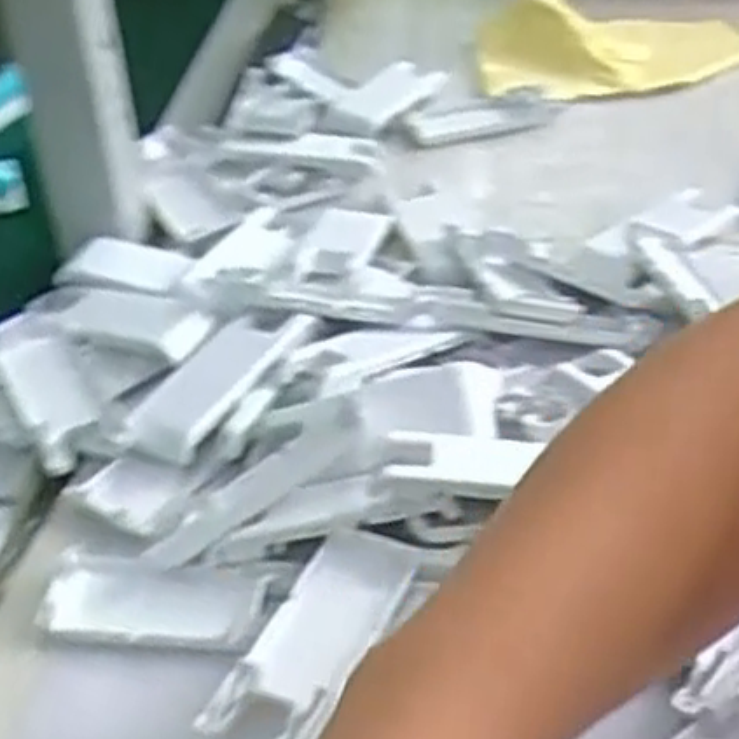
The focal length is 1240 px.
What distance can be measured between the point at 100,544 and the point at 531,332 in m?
0.226

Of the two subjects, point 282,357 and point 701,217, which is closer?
point 282,357

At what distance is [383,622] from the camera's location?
47.5 cm

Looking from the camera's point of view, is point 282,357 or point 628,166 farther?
point 628,166

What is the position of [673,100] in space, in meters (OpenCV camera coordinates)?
(0.205, -0.182, 0.834)

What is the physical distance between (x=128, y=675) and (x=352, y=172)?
14.23 inches

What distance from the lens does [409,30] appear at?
3.511 feet

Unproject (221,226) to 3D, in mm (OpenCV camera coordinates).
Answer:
(-82, -79, 683)

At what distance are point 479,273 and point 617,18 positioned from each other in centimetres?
37.3

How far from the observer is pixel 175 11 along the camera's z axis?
1399 mm

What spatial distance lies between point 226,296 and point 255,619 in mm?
182

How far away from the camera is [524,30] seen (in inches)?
34.35

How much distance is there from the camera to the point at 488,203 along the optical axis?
0.720 meters

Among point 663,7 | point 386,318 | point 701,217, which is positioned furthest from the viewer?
point 663,7

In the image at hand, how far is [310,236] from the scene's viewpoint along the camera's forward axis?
700 mm

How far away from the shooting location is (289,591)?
497mm

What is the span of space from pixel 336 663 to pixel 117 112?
332 mm

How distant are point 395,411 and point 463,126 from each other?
0.342 metres

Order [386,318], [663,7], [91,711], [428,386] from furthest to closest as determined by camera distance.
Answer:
[663,7] > [386,318] > [428,386] > [91,711]

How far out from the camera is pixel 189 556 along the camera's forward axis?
49.8 centimetres

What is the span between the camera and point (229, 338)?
1.969ft

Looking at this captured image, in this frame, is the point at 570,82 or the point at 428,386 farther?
the point at 570,82

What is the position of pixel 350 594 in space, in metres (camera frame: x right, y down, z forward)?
(-0.007, 0.087, 0.481)
